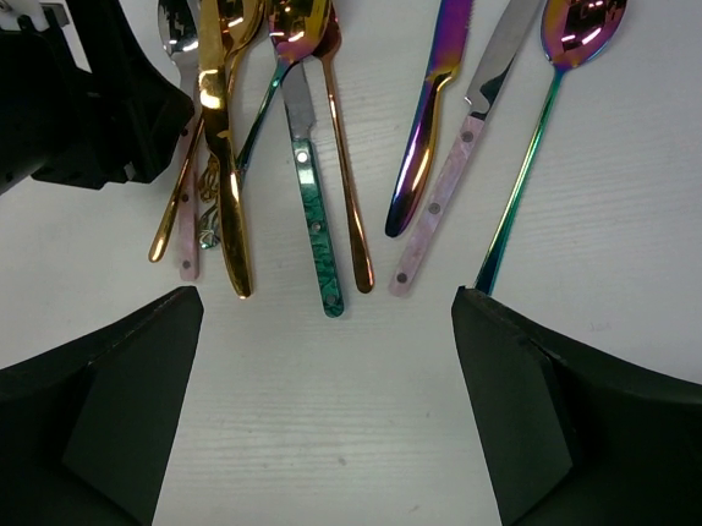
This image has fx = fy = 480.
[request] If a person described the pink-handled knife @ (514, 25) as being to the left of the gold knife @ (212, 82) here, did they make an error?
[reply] Yes.
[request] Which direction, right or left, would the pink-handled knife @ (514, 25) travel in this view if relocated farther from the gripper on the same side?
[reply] Right.
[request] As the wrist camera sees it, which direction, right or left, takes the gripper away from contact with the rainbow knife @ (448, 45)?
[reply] Left.
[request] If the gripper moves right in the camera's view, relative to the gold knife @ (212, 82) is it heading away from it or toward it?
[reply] Away from it.
